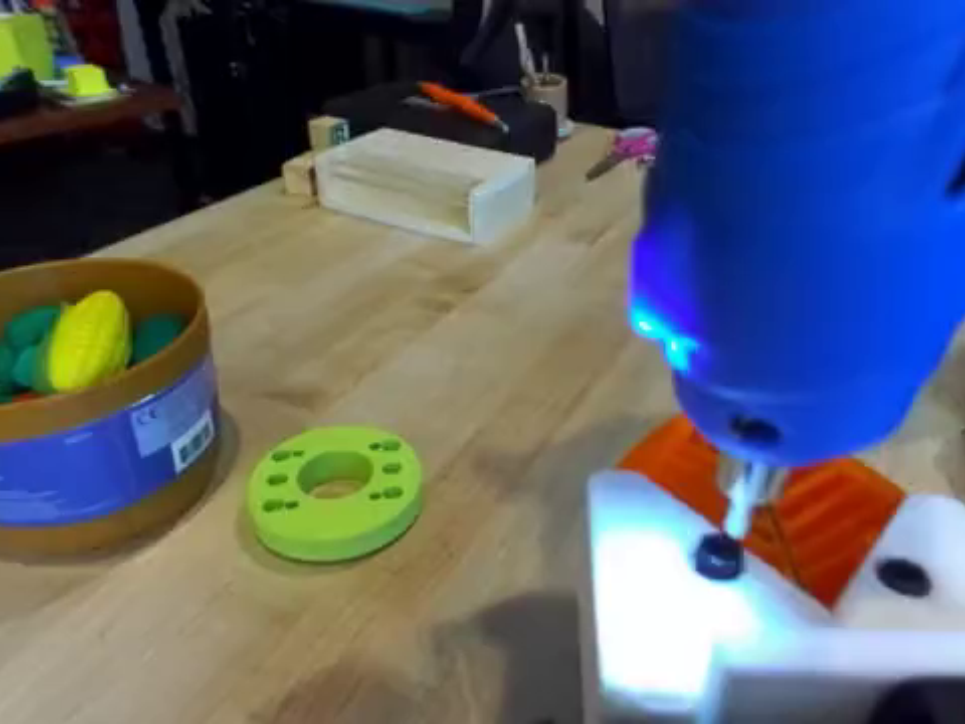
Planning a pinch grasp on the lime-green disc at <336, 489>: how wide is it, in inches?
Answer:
3.3 inches
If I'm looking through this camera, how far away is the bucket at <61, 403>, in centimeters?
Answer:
29.9 centimeters
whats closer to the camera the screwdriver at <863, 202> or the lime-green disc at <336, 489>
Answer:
The screwdriver
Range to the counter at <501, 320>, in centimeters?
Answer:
56.2 centimeters
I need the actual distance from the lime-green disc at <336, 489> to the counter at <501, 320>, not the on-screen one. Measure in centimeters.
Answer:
21.1 centimeters
